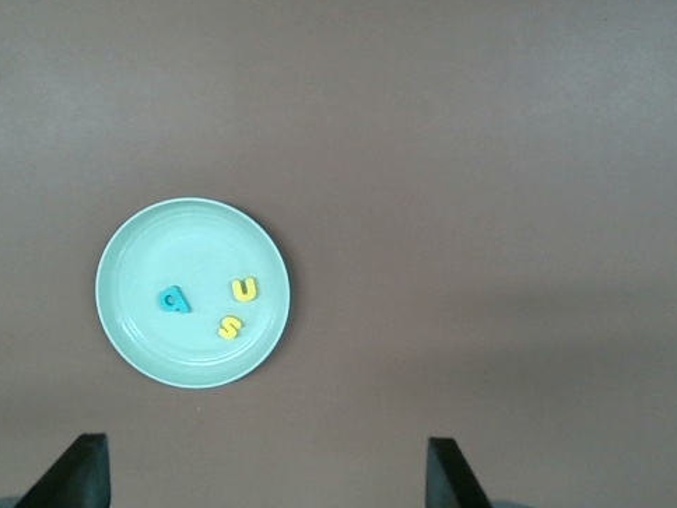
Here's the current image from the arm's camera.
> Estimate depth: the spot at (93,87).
0.532 metres
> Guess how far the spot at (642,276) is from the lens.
0.588 metres
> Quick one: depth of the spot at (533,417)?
0.605 metres
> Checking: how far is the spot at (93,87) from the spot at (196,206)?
0.160 metres
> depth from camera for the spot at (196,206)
0.537 metres
